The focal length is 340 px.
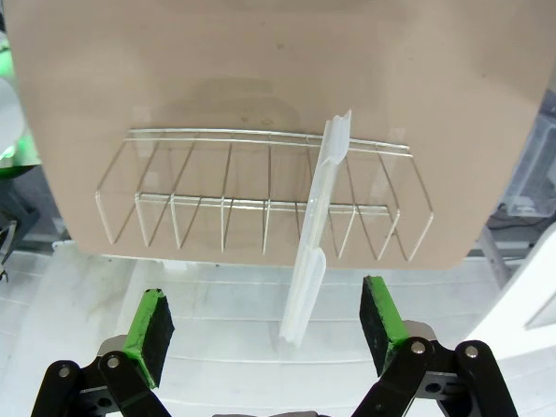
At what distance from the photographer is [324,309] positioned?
1.572 meters

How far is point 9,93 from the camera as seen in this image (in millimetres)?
409

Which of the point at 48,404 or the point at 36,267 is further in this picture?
the point at 36,267

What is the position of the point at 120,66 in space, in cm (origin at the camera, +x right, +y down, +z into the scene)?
(-15.4, -13.9, 28.8)

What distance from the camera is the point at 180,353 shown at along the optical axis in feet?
4.408

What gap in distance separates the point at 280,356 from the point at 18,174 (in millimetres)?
1225

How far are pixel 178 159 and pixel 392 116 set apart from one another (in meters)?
0.232

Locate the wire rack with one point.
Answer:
(263, 196)

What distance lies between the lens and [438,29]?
262 millimetres

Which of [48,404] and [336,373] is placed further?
[336,373]

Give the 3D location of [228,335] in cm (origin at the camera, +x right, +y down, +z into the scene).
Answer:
(-22.1, 56.7, 144.1)

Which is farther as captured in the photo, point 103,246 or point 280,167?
point 103,246

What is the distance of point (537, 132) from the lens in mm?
1157

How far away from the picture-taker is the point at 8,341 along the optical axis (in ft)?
4.164

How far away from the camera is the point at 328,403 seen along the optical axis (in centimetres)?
121.6

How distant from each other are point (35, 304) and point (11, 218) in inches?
20.97

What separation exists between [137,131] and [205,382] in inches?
48.57

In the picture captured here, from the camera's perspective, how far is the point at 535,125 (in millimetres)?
1134
